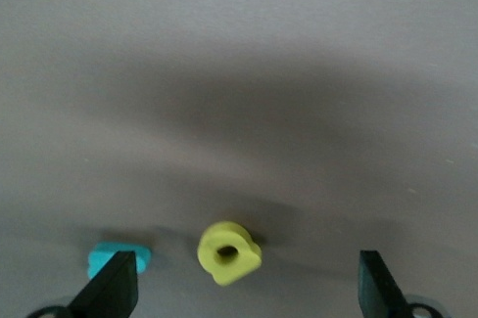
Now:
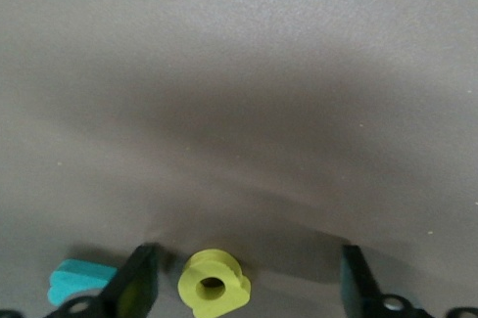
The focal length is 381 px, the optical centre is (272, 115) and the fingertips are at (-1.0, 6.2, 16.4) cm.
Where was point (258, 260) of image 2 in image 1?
[265, 229]
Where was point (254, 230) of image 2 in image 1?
[259, 202]
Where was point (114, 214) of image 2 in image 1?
[136, 199]
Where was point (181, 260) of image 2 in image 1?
[198, 233]
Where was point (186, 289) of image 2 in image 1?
[205, 257]
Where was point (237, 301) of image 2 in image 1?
[250, 266]
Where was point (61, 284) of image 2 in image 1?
[98, 262]
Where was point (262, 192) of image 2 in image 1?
[265, 171]
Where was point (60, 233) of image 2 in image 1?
[88, 218]
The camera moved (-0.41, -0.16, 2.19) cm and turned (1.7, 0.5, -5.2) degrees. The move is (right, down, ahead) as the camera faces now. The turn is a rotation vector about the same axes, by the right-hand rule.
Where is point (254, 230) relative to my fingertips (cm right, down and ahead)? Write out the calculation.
In image 1: (259, 202)
Lens distortion: small
Without the rotation = (259, 202) rotated by (-1.7, -0.5, 5.2) degrees = (247, 212)
Shift in y = 212 − 230 = -18 px
Pixels from centre = 212 − 115 = 97 px
Depth = (focal length × move down − pixels from centre × move ahead) ÷ shift = (381 × (-0.16) − 97 × 2.19) ÷ (-18) = (-60.96 − 212.43) ÷ (-18) = -273.39 ÷ (-18) = 15.2 cm
Right of the camera = (x − centre x) × depth ÷ focal length = (254 − 272) × 15.2 ÷ 381 = -0.7 cm
Down from the camera = (y − centre y) × depth ÷ focal length = (230 − 115) × 15.2 ÷ 381 = 4.6 cm
Offset = (right, down, depth) − fingertips = (-0.7, 4.6, 15.2) − (-1.0, 6.2, 16.4) = (0.3, -1.6, -1.2) cm
Between the fingers? maybe
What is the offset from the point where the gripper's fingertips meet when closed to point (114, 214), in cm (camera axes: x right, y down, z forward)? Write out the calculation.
In image 1: (136, 199)
Lens distortion: small
Without the rotation = (136, 199) rotated by (-1.7, -0.5, 5.2) degrees = (124, 198)
Shift in y = 198 − 214 = -16 px
Pixels from centre = 198 − 115 = 83 px
Depth = (focal length × move down − pixels from centre × move ahead) ÷ shift = (381 × (-0.16) − 83 × 2.19) ÷ (-16) = (-60.96 − 181.77) ÷ (-16) = -242.73 ÷ (-16) = 15.2 cm
Right of the camera = (x − centre x) × depth ÷ focal length = (114 − 272) × 15.2 ÷ 381 = -6.3 cm
Down from the camera = (y − centre y) × depth ÷ focal length = (214 − 115) × 15.2 ÷ 381 = 3.9 cm
Offset = (right, down, depth) − fingertips = (-6.3, 3.9, 15.2) − (-1.0, 6.2, 16.4) = (-5.3, -2.3, -1.2) cm
Between the fingers? no
